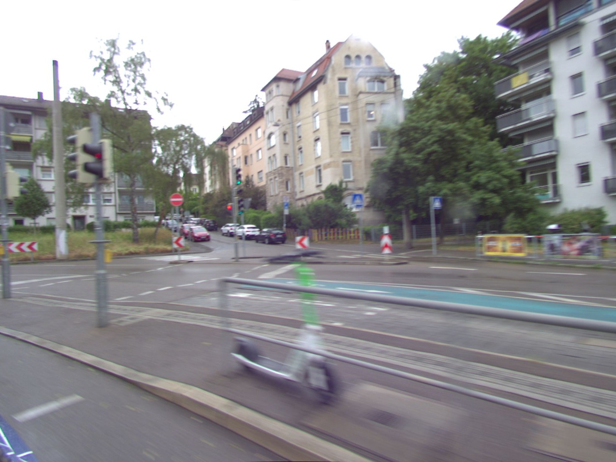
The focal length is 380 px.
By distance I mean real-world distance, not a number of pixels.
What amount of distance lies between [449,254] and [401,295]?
42.0 ft

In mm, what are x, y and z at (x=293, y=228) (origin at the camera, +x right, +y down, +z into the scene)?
(-1468, -308, 40037)

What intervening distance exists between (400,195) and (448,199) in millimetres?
2868

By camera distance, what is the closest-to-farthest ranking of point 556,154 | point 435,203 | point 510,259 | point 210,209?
point 510,259 → point 435,203 → point 556,154 → point 210,209

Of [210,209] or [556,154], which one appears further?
[210,209]

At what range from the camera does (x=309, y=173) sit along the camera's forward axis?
155ft

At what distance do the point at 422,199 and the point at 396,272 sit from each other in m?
10.4

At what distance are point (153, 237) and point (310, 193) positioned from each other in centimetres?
2037

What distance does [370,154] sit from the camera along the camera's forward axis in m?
43.0

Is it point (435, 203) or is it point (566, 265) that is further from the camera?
point (435, 203)

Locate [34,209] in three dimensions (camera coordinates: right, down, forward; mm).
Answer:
(-25029, -1935, 34481)

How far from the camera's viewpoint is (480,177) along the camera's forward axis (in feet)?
71.0

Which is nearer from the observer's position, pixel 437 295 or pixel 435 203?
pixel 437 295

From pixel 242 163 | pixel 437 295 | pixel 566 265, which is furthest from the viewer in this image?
pixel 242 163

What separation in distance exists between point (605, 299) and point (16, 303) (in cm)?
1221

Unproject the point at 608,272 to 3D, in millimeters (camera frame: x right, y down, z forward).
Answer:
(9724, 1290, 12694)

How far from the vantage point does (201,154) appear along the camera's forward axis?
1219 inches

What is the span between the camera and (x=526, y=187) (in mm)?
22896

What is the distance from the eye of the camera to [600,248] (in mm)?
13488

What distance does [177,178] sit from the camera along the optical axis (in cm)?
3197

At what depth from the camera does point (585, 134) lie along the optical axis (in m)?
27.2

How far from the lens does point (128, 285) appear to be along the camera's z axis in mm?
11242

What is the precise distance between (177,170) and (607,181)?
3155 centimetres
